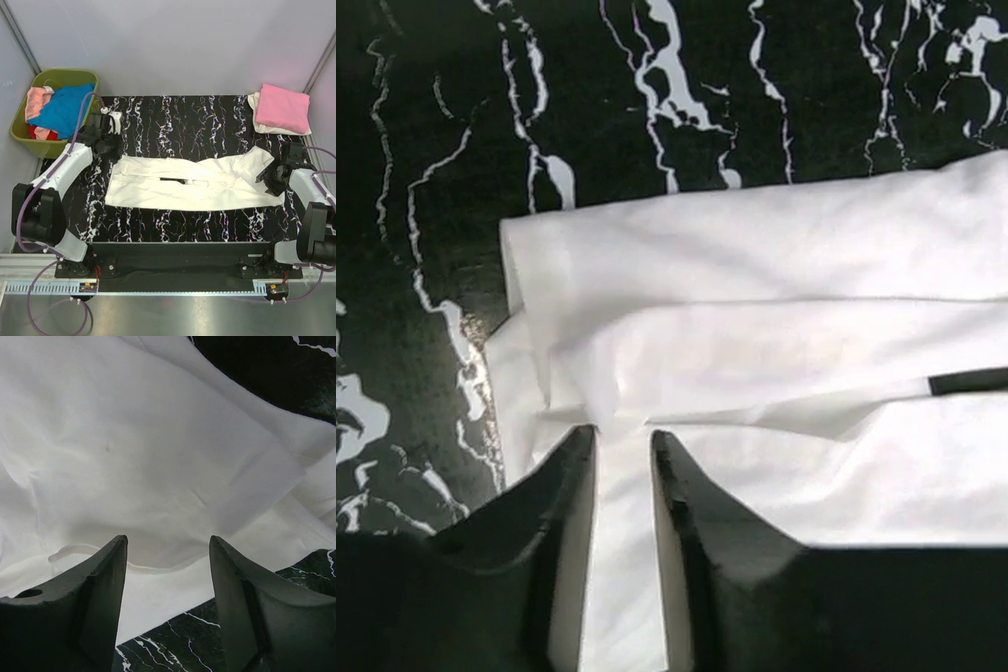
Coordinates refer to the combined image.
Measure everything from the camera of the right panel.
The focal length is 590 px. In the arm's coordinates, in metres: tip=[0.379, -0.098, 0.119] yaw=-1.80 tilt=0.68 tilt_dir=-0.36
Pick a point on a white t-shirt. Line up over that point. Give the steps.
White t-shirt: pixel (825, 346)
Spot straight below the gripper: (600, 368)
Offset right in the picture ≈ 0.098 m
Offset up in the picture ≈ 0.008 m
Picture right, in the arm's axes = (cos(yaw), sin(yaw)) = (cos(-1.80), sin(-1.80)) = (-0.227, -0.974)
Picture up, in the arm's axes = (-sin(yaw), cos(yaw)) = (0.974, -0.227)
Move = offset right * picture right + offset up * picture up = 0.098 * (-0.227, -0.974) + 0.008 * (0.974, -0.227) = (-0.014, -0.097) m
New position = tip + move = (0.379, -0.098) + (-0.014, -0.097) = (0.365, -0.195) m
Distance to move = sqrt((-0.014)^2 + (-0.097)^2) = 0.098 m
Lined up already (within 0.02 m)? 0.098 >= 0.02, so no
